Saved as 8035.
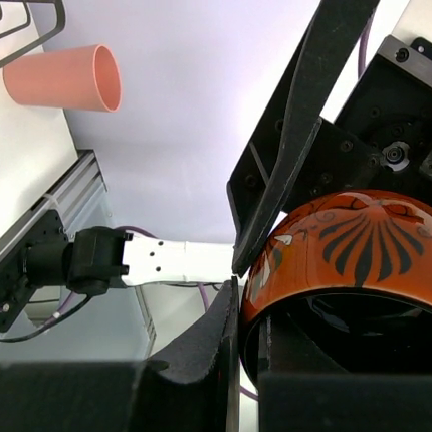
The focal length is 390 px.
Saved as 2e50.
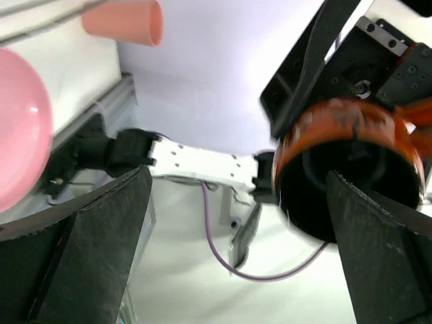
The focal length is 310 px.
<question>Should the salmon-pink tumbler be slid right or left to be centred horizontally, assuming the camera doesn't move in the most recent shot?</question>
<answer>Right.</answer>
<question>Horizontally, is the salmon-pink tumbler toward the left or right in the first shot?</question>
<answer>Left.</answer>
